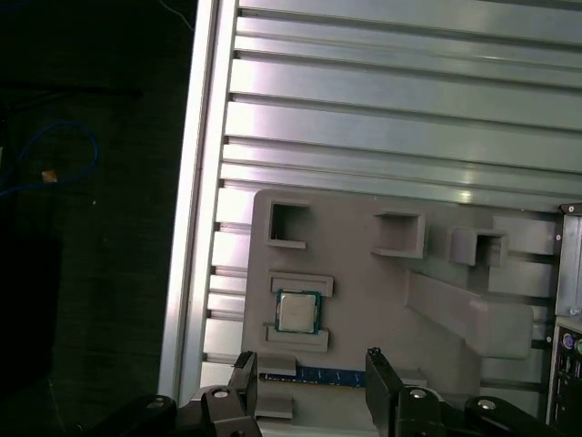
how far away is the cpu at (298, 313) from the camera in this shot
Report lengths in cm. A rough figure will do.

Estimated at 31 cm.

Which is closest to the camera between point (5, 199) and point (523, 387)?

Point (523, 387), it seems.

is the tray at (382, 299) more distant from the lens than point (30, 122)
Yes or no?

No

Please report the distance between the lens and point (135, 121). Report lengths in cm. A rough figure will do.

The camera is 118 cm from point (135, 121).

In this picture, how far from the camera is point (118, 185)? Report lengths in cm. A rough figure will do.

I'd estimate 118 cm.

Range to point (306, 178)? Report lengths in cm. A rough figure will do.

It's roughly 33 cm from the lens.

